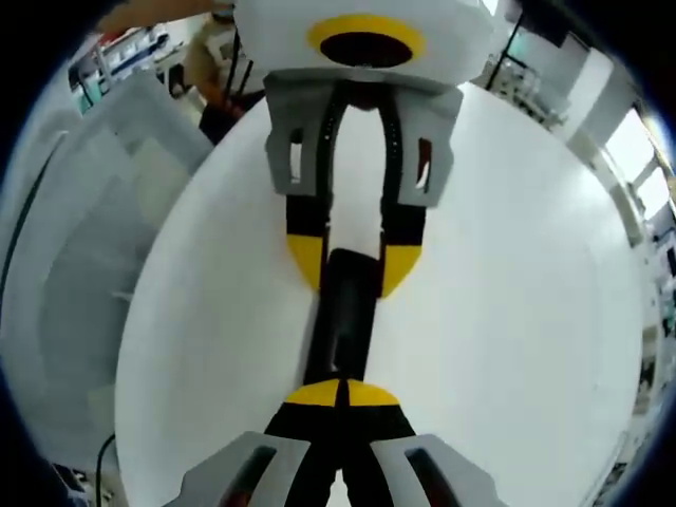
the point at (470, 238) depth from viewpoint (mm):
181
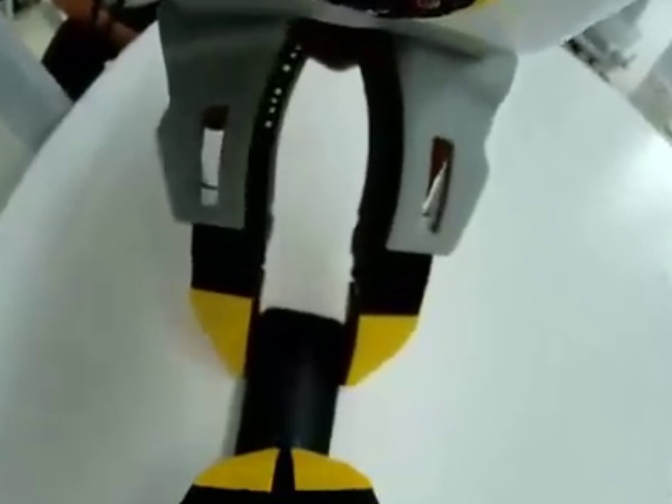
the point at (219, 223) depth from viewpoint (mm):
94
